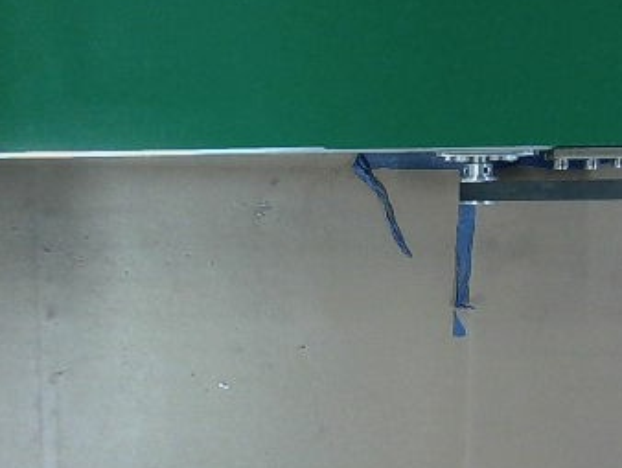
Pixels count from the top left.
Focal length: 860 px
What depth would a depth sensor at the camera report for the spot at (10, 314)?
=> 20.4 inches
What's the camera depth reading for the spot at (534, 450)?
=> 19.4 inches
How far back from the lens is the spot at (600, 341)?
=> 19.2 inches
